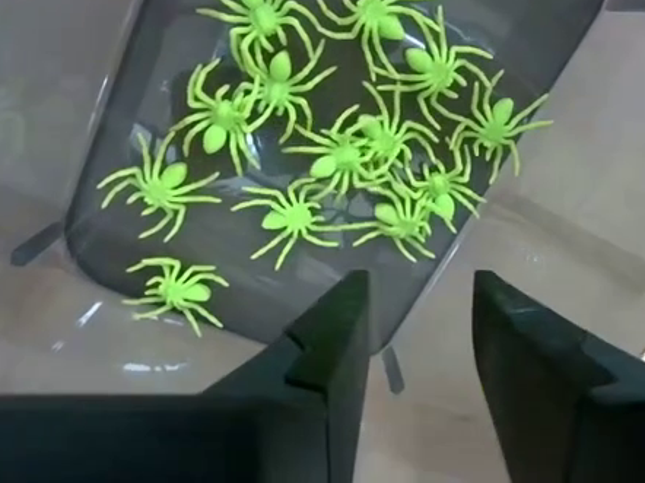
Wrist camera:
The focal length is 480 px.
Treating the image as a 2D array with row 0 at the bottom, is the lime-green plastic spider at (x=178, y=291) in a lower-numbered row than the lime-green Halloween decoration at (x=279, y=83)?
yes
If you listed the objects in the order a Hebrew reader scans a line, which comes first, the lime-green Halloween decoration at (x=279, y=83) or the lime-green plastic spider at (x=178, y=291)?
the lime-green Halloween decoration
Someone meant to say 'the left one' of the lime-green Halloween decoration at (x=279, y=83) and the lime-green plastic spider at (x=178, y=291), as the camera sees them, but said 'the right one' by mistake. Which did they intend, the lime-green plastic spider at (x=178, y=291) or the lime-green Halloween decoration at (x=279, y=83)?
the lime-green plastic spider
